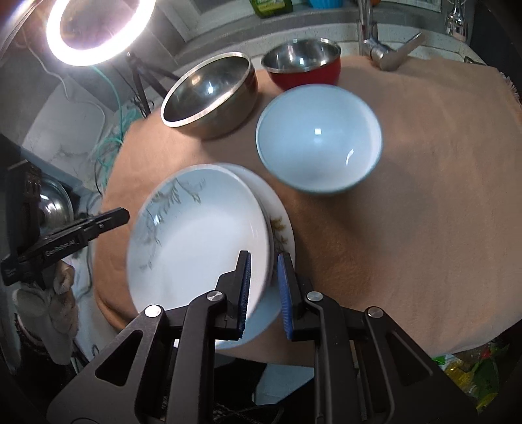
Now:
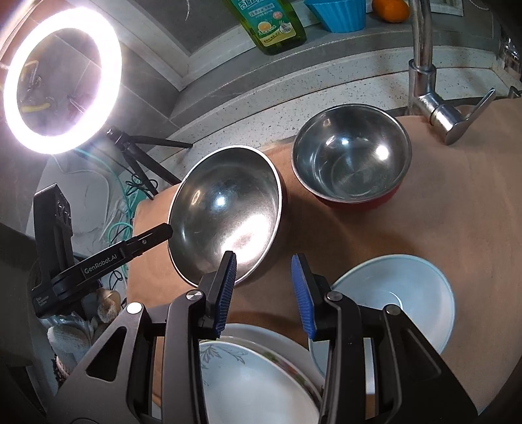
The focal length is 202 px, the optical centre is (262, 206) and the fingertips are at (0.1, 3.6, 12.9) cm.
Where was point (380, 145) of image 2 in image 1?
[324, 60]
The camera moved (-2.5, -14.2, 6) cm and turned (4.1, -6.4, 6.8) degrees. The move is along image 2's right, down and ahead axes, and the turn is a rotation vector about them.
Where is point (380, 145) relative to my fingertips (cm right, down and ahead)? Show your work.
Match in image 1: (324, 60)
Lens distortion: too large to triangulate
Depth by eye ≈ 16.4 cm
Right of the camera ≈ 11.4 cm
Down from the camera ≈ -5.9 cm
Offset = (right, down, depth) − fingertips = (11.4, -5.9, 16.4) − (0.1, 3.6, 12.9) = (11.3, -9.5, 3.5) cm
Would the fingertips close on that exact spot? no
